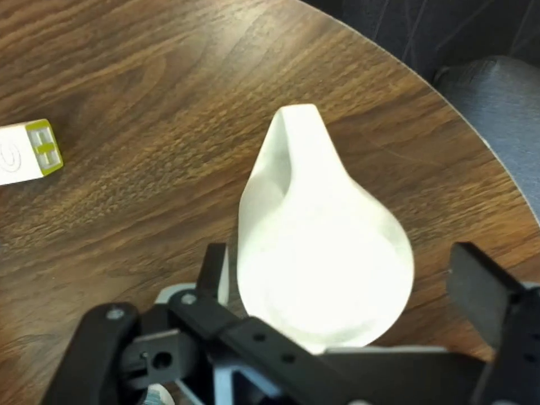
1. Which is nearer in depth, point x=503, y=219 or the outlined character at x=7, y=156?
The outlined character at x=7, y=156
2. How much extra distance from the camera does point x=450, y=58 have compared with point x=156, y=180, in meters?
1.06m
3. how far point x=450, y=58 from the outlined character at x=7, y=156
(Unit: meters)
1.39m
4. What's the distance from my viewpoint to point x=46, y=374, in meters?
0.30m
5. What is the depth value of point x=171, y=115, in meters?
0.26m
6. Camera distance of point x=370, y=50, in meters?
0.25m
